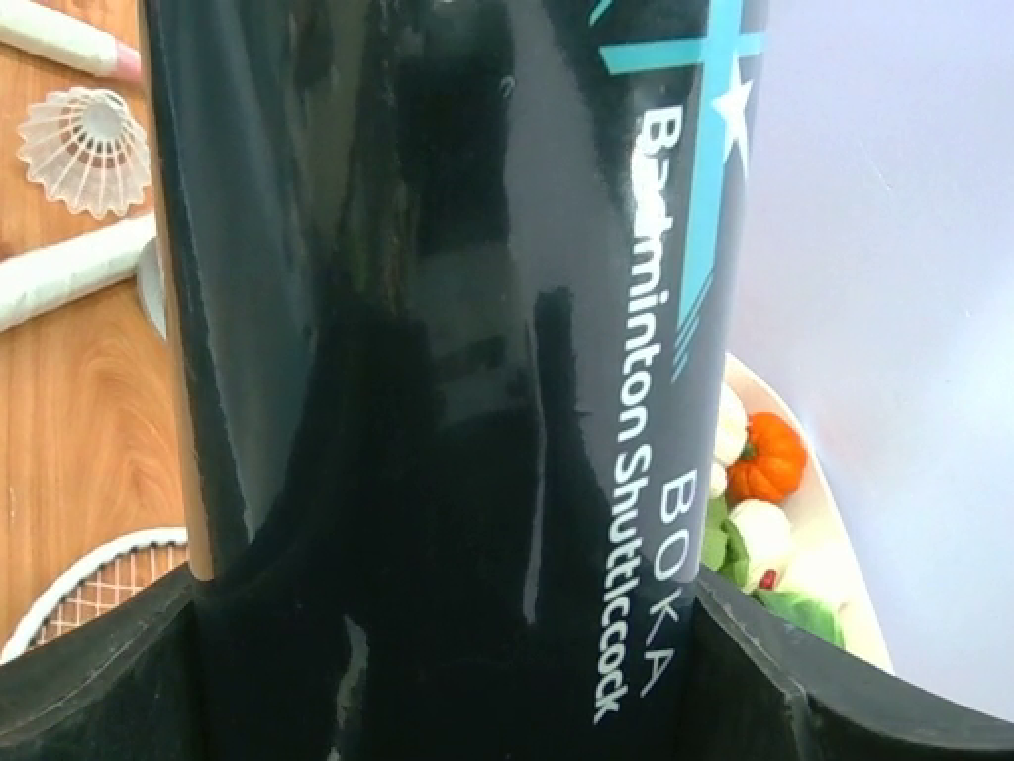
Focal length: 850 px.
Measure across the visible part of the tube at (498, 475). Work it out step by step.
Physical size ≈ 5.8 cm
Edges: (185, 475), (708, 475)
Size in the image = 708 − 185 = 523 px
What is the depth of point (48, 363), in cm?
38.2
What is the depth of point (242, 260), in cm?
7.8
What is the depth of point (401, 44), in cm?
6.5
